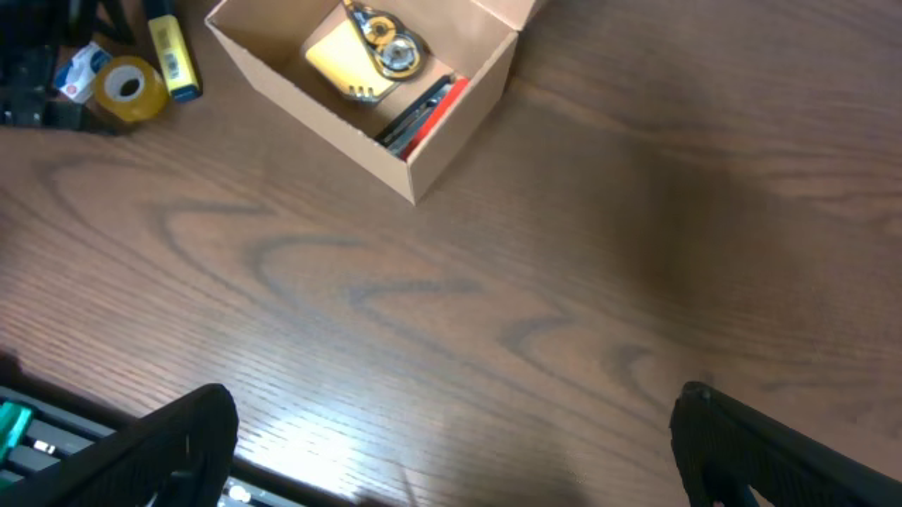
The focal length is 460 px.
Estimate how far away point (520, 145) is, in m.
0.42
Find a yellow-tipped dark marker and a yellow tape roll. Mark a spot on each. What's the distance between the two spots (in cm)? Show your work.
Yellow-tipped dark marker: at (183, 85), depth ≈ 40.9 cm
Yellow tape roll: at (130, 86), depth ≈ 40.8 cm
Offset in the image plane ≈ 4.8 cm
Depth offset = 40.9 - 40.8 = 0.1 cm
Distance = sqrt(offset in the image plane^2 + depth offset^2) = sqrt(4.8^2 + 0.1^2) = 4.8 cm
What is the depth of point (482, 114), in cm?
40.9
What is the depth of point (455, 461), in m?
0.37
